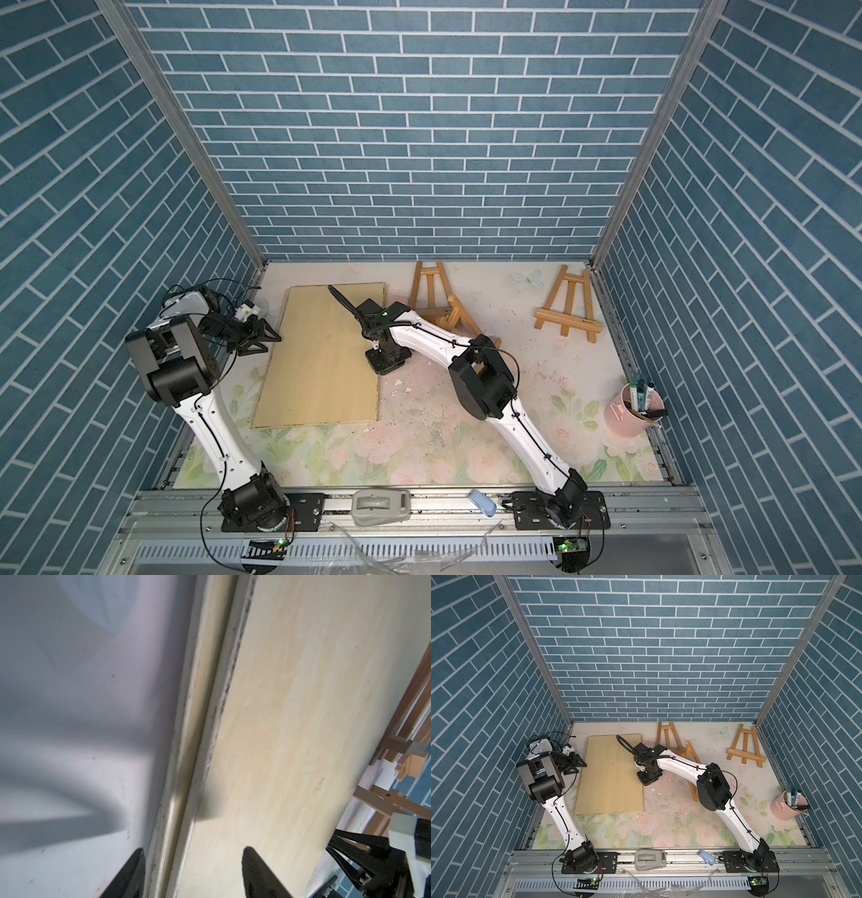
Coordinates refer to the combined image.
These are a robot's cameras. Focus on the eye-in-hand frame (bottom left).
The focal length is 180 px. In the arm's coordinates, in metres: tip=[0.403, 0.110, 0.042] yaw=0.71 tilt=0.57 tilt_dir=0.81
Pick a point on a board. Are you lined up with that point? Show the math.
Board: pixel (306, 714)
Going straight down, the gripper lands at: (186, 839)
Error right in the picture ≈ 0.101 m
Error up in the picture ≈ 0.052 m
Picture right, in the arm's axes = (cos(yaw), sin(yaw)) = (cos(0.71), sin(0.71)) = (0.758, 0.652)
Picture up, in the arm's axes = (-sin(yaw), cos(yaw)) = (-0.652, 0.758)
Move = error right × picture right + error up × picture up = 0.101 × (0.758, 0.652) + 0.052 × (-0.652, 0.758) = (0.043, 0.105) m
New position = tip + move = (0.403, 0.110) + (0.043, 0.105) = (0.446, 0.215) m
Distance to move = √(0.043² + 0.105²) = 0.113 m
Lined up (within 0.02 m)? 0.113 ≥ 0.02, so no
